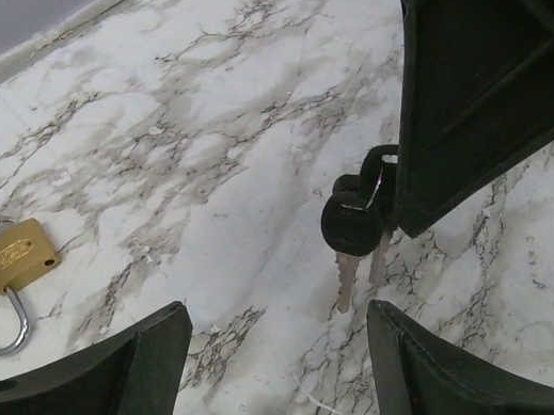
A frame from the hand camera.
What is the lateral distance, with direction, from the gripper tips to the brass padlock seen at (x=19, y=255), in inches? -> Just about 7.6 in left.
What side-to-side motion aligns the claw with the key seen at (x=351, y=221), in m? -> 0.030 m right, more or less.
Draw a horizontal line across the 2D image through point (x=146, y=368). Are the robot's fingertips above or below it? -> The robot's fingertips appear above point (x=146, y=368) in the 2D image.
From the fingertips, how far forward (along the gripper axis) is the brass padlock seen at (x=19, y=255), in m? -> Roughly 0.114 m ahead of the tips.
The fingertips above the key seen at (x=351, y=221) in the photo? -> No.
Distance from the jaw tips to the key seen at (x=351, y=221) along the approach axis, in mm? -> It's 41 mm.
